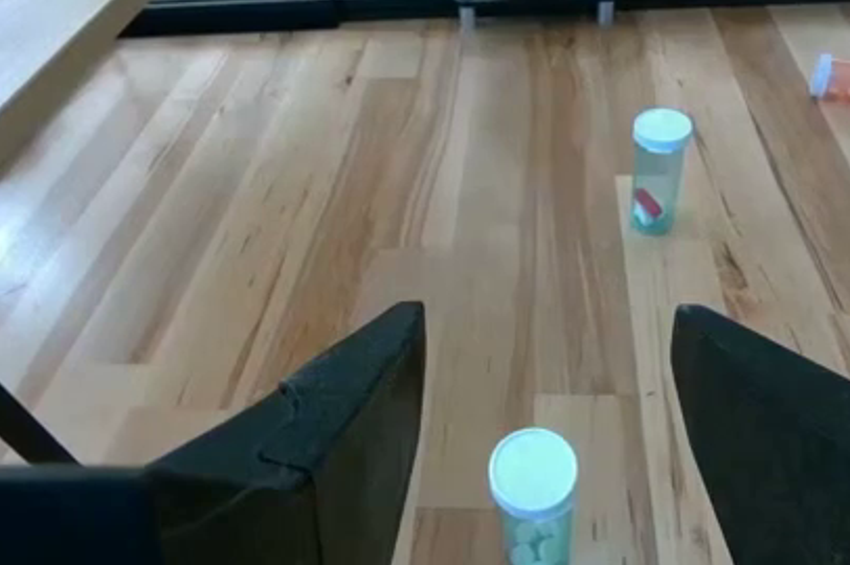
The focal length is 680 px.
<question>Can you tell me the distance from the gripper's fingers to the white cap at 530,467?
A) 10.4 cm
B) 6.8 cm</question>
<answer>A</answer>
